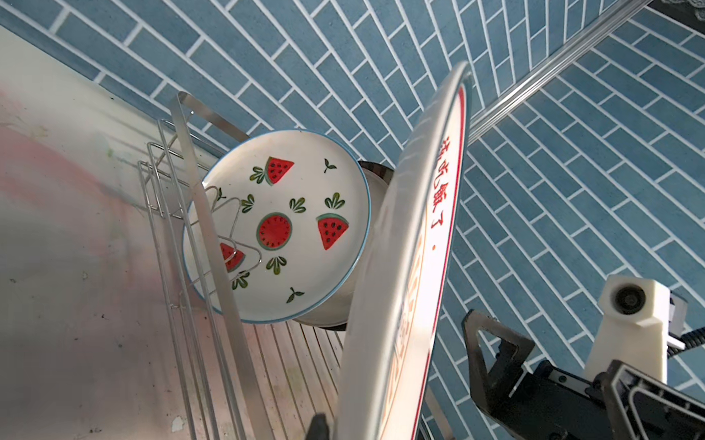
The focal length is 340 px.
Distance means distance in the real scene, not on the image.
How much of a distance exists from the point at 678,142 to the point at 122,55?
958 millimetres

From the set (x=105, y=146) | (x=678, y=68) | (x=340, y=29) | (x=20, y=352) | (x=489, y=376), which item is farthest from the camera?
(x=678, y=68)

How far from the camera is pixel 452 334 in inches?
30.48

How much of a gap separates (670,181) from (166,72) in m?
0.89

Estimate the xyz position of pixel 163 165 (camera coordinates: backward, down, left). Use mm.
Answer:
(-450, -67, 254)

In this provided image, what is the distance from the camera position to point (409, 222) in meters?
0.08

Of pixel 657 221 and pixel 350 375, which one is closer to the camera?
pixel 350 375

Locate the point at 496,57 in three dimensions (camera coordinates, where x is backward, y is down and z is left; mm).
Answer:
(-759, -323, -306)

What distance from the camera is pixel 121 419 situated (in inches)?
9.16

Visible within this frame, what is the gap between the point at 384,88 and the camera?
2.250 ft

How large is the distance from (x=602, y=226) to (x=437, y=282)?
2.155 feet

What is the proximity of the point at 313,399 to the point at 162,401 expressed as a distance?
0.20 metres

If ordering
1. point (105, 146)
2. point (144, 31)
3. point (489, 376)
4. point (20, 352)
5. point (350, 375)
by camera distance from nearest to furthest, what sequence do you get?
point (350, 375), point (20, 352), point (489, 376), point (105, 146), point (144, 31)

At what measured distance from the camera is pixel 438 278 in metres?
0.21

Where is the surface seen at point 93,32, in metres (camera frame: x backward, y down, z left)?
(-0.420, -0.219, 0.325)

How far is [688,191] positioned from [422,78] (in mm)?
521

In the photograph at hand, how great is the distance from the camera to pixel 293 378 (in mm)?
411

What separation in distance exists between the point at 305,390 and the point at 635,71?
88.4 cm

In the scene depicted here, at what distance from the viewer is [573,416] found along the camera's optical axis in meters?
0.24

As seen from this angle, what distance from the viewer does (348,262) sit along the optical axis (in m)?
0.33

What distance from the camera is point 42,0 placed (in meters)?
0.38

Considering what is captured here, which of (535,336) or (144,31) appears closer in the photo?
(144,31)
